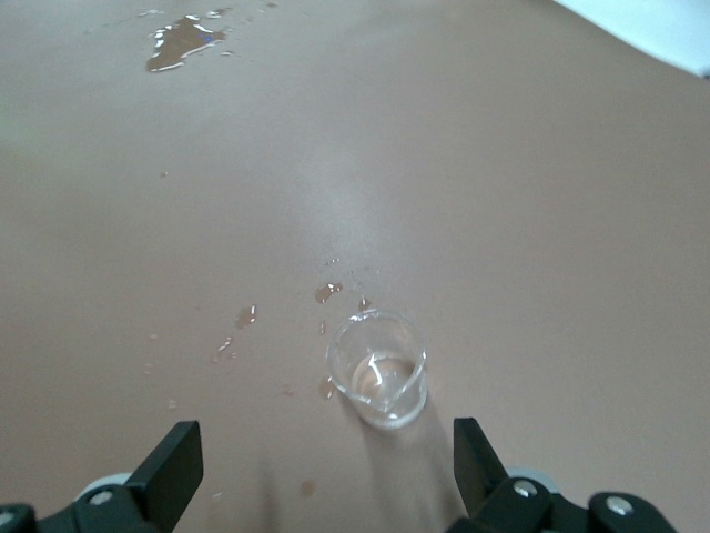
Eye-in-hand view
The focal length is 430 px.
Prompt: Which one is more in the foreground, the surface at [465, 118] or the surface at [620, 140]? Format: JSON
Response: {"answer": "surface at [620, 140]"}

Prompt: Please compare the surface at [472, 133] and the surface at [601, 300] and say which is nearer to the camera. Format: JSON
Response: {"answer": "surface at [601, 300]"}

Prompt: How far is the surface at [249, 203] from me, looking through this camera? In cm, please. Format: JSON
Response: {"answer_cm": 39.1}

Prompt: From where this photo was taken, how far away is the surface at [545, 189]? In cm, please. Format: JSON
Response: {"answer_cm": 33.0}

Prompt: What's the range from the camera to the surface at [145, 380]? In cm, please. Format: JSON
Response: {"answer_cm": 30.5}

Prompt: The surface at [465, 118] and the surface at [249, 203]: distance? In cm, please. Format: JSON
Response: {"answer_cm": 21.5}

